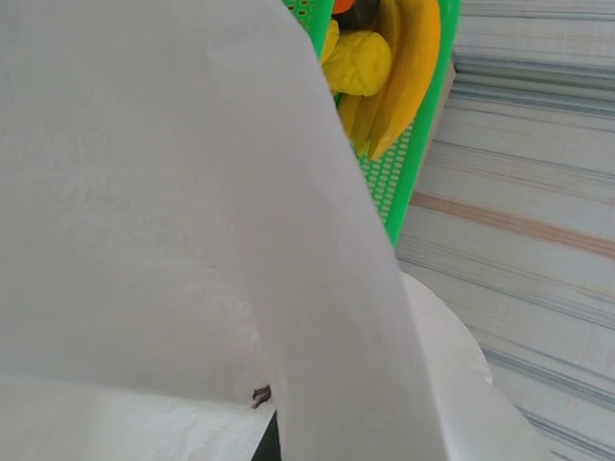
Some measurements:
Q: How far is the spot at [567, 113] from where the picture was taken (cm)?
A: 81.9 centimeters.
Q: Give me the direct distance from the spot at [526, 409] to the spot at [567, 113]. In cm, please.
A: 50.7 centimeters.
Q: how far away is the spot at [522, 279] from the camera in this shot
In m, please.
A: 0.794 meters.
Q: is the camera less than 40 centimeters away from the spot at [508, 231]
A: Nope.
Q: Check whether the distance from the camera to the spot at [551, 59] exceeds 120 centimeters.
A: Nope.
